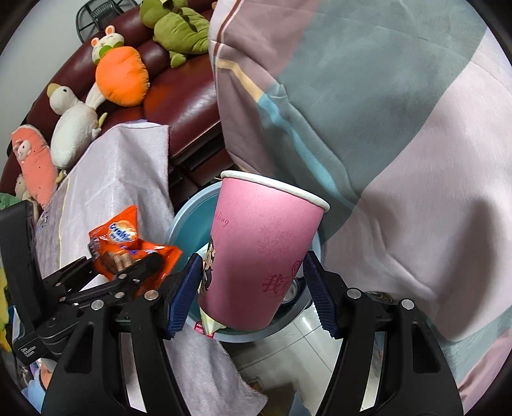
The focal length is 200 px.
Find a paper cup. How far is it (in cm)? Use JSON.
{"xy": [259, 253], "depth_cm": 9.3}
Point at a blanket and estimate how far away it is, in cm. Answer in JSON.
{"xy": [368, 112], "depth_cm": 8.8}
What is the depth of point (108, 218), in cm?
26.7
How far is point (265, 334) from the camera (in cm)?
20.0
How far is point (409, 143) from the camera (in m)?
0.07
